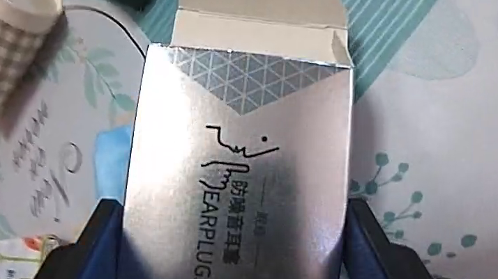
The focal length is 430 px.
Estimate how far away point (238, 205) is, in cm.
10.9
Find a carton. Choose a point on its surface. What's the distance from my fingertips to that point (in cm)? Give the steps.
Where the fingertips would meet: pixel (235, 212), depth ~ 12.9 cm
Carton: pixel (236, 186), depth ~ 11.0 cm
Ahead = object depth - fingertip depth = 11.0 - 12.9 = -1.9 cm
Right of the fingertips ~ 0.0 cm
Down from the fingertips ~ -1.3 cm
Straight-line distance = sqrt(ahead**2 + right**2 + down**2) = sqrt((-1.9)**2 + 0.0**2 + (-1.3)**2) = 2.3 cm
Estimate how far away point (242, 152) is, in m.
0.11
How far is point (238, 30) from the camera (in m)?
0.13
